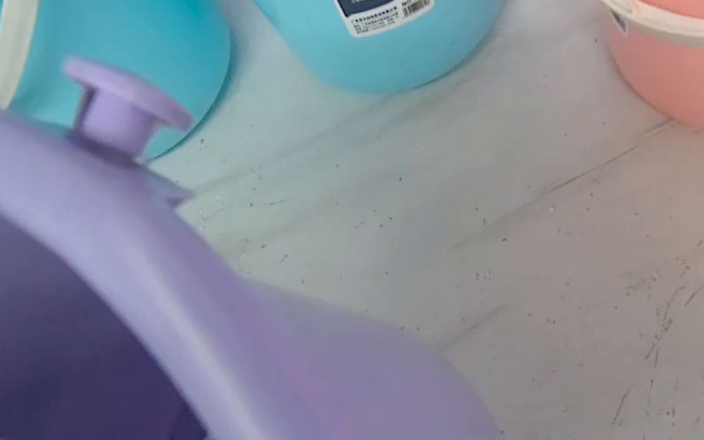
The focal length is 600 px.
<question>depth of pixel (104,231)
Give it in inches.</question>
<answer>2.7 inches.</answer>
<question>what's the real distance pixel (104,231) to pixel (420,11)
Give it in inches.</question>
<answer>13.2 inches.</answer>
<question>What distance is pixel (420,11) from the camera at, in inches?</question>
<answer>14.8 inches.</answer>
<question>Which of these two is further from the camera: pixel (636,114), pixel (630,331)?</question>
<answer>Pixel (636,114).</answer>
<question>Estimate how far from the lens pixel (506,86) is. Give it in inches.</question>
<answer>16.0 inches.</answer>
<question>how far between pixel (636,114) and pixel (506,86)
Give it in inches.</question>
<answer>3.5 inches.</answer>
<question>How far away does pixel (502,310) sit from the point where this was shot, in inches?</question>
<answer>13.3 inches.</answer>
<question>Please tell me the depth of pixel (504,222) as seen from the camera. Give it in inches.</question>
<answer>14.2 inches.</answer>
